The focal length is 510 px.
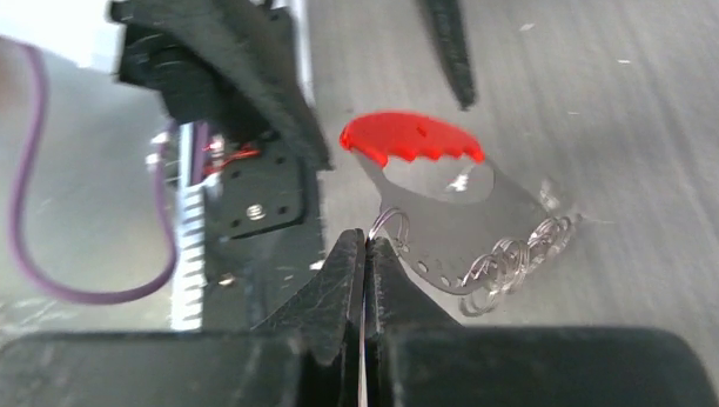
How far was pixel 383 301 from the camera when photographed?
3.67 inches

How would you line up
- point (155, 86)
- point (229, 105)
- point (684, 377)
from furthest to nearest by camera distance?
1. point (229, 105)
2. point (155, 86)
3. point (684, 377)

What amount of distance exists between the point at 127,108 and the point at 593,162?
414mm

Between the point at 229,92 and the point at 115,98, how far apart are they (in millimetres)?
228

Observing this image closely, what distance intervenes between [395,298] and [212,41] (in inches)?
3.23

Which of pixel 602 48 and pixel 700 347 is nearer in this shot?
pixel 700 347

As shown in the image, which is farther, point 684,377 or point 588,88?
point 588,88

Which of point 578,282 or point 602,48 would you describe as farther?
point 602,48

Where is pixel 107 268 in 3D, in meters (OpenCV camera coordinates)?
(-0.208, 0.054, 0.427)

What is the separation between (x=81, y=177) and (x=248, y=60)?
415 millimetres

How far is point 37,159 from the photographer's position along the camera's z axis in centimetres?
51.8

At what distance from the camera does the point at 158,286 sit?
39.9cm

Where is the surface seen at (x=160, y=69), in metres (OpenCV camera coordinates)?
(-0.114, -0.076, 0.290)

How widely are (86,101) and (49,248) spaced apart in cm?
15.4

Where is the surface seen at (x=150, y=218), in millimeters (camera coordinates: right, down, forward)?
(-173, 12, 427)

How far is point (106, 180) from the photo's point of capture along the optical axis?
0.465 metres

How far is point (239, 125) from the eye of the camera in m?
0.370

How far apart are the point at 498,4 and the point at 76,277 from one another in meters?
0.405

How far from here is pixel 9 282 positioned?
1.541ft

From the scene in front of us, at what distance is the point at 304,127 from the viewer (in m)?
0.151

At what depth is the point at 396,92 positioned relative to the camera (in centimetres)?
37.0

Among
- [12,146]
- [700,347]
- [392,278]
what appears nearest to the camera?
[392,278]

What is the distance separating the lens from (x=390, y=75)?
0.377 meters
